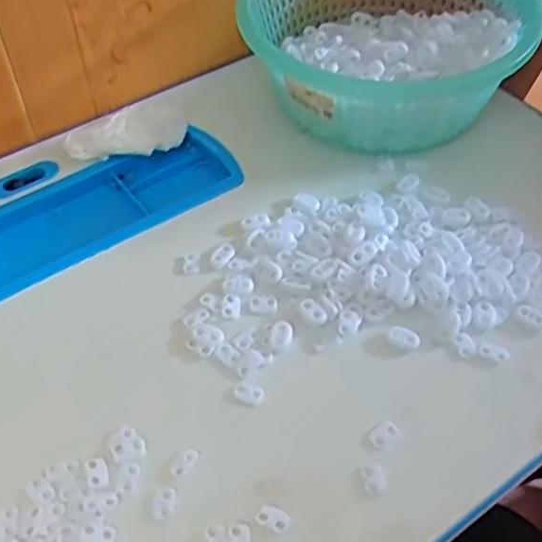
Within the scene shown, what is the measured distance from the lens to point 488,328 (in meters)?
0.463

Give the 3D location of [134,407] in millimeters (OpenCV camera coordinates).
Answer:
(-82, 83, 426)

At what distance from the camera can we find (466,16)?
612mm

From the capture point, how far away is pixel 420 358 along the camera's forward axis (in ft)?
1.468

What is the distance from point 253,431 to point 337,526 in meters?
0.072

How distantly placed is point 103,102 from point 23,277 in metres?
0.176

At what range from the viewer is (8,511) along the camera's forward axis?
0.388 m

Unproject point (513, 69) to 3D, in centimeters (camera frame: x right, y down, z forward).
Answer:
(18.7, -15.5, 53.7)

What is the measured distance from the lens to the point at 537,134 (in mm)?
624

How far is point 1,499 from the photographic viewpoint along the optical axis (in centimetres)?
39.2

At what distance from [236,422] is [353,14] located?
1.399ft

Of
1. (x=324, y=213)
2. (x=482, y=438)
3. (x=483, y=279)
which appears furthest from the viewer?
(x=324, y=213)

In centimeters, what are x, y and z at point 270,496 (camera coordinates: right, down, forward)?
(0.0, 12.5, 38.9)

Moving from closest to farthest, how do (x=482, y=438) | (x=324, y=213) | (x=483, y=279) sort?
(x=482, y=438)
(x=483, y=279)
(x=324, y=213)

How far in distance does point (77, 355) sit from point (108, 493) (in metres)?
0.099

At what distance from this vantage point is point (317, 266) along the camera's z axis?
1.598 feet

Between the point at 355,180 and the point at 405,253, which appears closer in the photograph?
the point at 405,253

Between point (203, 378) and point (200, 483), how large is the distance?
69 millimetres

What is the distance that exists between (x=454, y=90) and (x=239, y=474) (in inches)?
12.36

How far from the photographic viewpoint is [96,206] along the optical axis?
55.6 cm

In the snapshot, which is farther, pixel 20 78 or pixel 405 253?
pixel 20 78

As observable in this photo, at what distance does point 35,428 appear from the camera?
0.422 metres

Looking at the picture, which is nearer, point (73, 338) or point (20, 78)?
point (73, 338)
